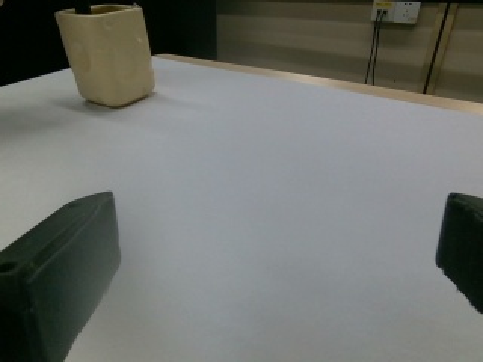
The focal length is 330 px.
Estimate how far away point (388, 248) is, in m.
0.20
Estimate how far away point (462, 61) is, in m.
1.26
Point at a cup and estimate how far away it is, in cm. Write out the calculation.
Location: (104, 35)
Edges: (69, 62), (148, 47)
Apparent span = sqrt((148 - 69)^2 + (62 - 47)^2) = 80 px
True span: about 9.6 cm
Distance = focal length * true span / apparent span = 330 * 9.6 / 80 = 39.6 cm
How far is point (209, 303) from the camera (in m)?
0.18
